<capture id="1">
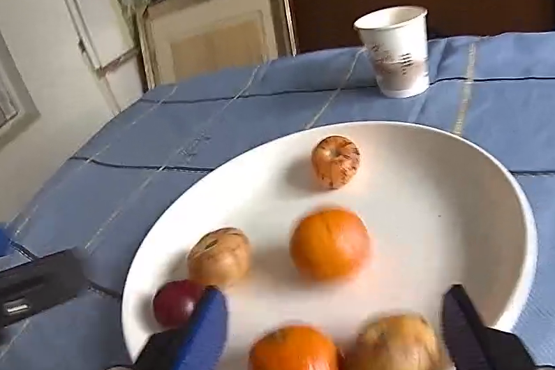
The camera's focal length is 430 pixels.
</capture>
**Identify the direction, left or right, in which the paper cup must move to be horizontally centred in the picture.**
left

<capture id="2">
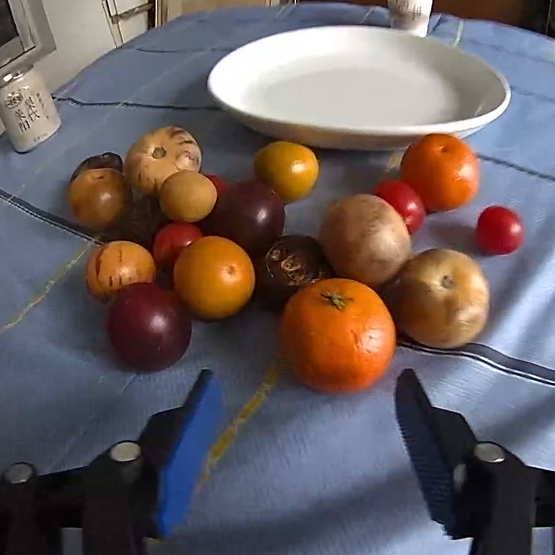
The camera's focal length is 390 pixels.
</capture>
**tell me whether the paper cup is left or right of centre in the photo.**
right

